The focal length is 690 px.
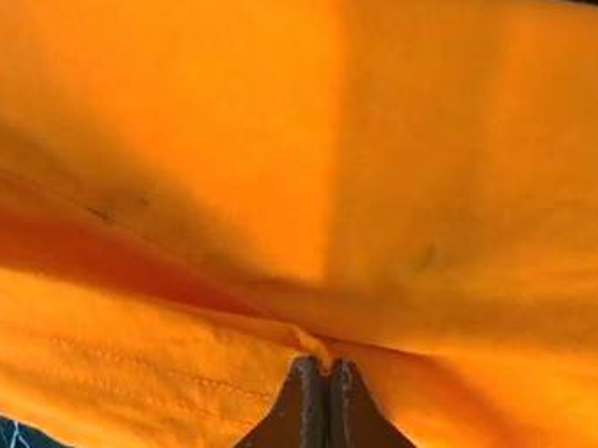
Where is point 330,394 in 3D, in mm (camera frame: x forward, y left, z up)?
(120, -6, -30)

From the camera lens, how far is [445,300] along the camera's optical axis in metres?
0.15

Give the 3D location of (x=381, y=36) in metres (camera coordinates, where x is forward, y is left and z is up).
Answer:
(0.129, -0.015, 0.034)

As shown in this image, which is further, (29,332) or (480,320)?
(29,332)

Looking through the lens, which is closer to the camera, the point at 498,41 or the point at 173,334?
the point at 498,41

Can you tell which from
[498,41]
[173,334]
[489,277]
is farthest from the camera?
[173,334]

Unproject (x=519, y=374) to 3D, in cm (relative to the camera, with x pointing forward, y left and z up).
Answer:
(15.0, -5.0, -3.4)

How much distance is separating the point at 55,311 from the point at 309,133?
8.4 centimetres

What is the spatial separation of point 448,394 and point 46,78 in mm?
122

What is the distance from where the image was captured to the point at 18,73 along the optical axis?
0.568ft

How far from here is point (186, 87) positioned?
154mm

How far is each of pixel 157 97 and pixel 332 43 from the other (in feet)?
0.15

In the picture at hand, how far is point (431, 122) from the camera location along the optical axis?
0.13 meters

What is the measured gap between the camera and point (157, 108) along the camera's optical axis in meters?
0.16

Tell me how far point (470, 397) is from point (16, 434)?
22.9 centimetres

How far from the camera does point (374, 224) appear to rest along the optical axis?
0.489ft

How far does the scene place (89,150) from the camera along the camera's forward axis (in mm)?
176

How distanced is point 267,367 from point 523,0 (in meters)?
0.10

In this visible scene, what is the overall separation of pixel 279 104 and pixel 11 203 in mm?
90

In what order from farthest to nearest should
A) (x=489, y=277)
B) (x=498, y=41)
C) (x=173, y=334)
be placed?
(x=173, y=334) > (x=489, y=277) > (x=498, y=41)

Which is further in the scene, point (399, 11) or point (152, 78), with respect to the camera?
point (152, 78)

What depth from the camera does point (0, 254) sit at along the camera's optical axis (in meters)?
0.19

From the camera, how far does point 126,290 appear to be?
6.97 inches
